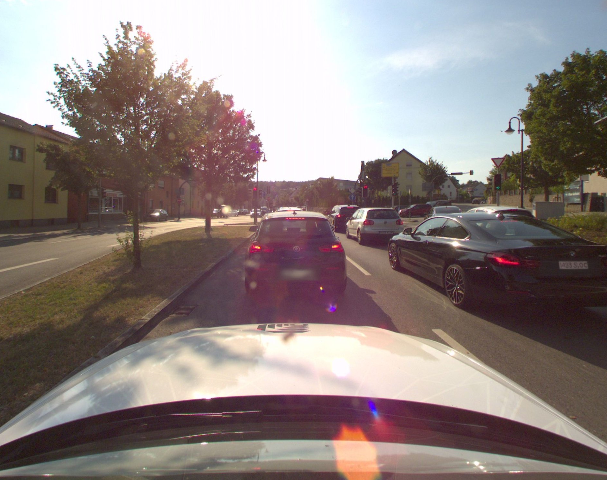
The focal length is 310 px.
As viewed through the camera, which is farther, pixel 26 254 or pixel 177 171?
pixel 177 171

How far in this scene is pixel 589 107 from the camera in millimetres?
13928

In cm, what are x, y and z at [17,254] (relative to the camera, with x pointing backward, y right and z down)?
(-1026, -999, 50)

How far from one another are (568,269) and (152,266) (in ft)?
24.7

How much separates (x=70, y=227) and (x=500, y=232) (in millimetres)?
28414

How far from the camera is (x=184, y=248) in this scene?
1091 centimetres

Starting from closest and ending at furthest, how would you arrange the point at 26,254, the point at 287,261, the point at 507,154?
1. the point at 287,261
2. the point at 26,254
3. the point at 507,154

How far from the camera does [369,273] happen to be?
7.32m

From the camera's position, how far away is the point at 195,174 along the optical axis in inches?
585

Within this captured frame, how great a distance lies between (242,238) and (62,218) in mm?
21844

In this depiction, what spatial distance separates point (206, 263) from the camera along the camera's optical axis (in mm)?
7812

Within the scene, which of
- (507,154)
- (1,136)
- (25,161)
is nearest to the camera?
(1,136)

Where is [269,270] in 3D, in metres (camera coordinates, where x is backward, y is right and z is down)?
(-5.02, -0.56, 0.46)

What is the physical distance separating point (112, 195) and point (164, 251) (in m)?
30.1

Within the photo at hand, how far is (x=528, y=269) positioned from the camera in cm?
419

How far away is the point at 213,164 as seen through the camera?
47.6 feet

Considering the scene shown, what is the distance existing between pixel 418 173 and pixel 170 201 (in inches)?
1998

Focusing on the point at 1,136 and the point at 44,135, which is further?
the point at 44,135

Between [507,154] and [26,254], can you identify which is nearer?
[26,254]

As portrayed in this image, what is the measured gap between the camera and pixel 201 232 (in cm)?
1727

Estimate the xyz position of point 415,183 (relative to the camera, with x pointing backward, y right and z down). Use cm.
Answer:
(-6892, 2390, -1226)

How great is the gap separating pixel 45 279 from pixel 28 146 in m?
22.8

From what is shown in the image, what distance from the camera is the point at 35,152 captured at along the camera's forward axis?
22111 millimetres
